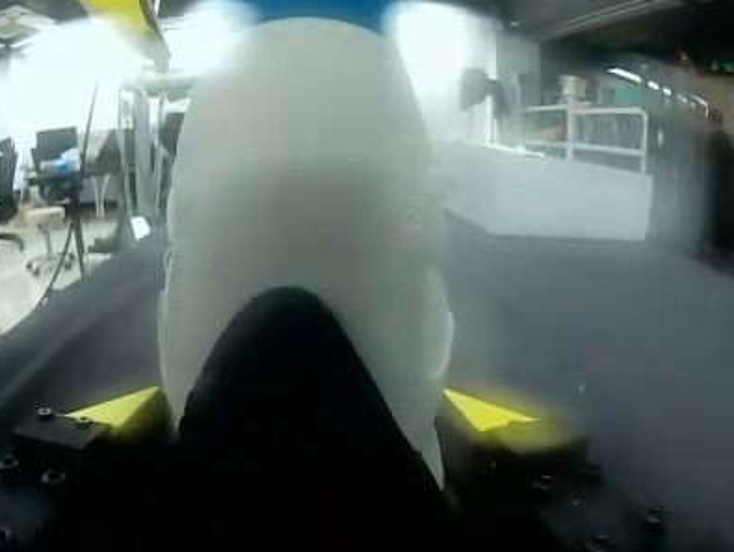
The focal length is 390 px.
From the viewpoint of this photo, the surface at (597, 225) is 0.5 m away.
The surface at (23, 36) is at a depth of 2.7 m.
Along the camera's viewing axis, the surface at (69, 105) is 3.3 m out.
The distance between the lens and the surface at (123, 179) is 1.9 m.
By my estimate, the surface at (432, 38) is 4.2 m from the camera.
